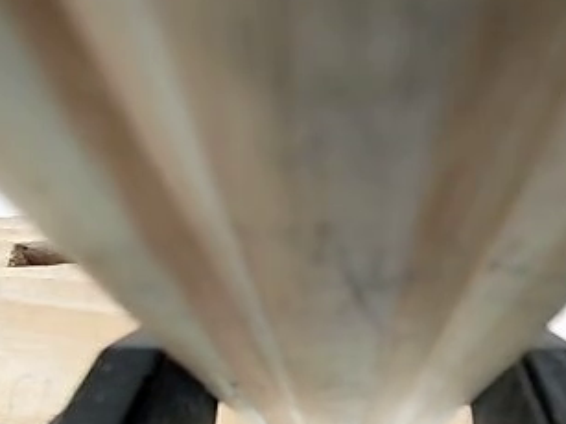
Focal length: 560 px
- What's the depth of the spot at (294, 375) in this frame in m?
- 0.069 metres from the camera.
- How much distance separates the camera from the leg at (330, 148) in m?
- Roughly 0.044 metres.
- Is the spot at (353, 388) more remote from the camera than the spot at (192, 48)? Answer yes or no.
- Yes.
